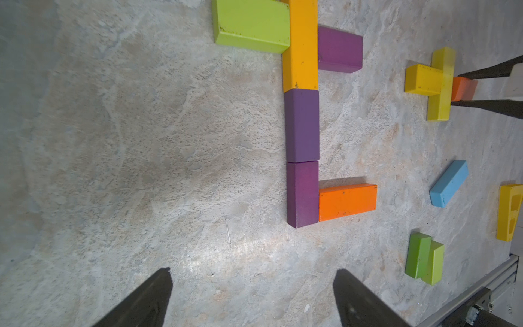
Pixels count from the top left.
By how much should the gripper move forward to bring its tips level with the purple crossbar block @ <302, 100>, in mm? about 105 mm
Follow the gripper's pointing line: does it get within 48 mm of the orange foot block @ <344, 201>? no
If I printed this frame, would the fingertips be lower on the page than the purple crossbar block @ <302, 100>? yes
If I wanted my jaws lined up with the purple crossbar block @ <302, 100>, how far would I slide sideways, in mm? 42 mm to the right
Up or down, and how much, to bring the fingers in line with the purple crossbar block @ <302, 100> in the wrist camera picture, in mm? 68 mm up
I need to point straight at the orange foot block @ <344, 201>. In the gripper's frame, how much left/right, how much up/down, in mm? 94 mm to the right, 25 mm down
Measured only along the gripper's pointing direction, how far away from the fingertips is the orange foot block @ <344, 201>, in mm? about 96 mm
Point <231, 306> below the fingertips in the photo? yes
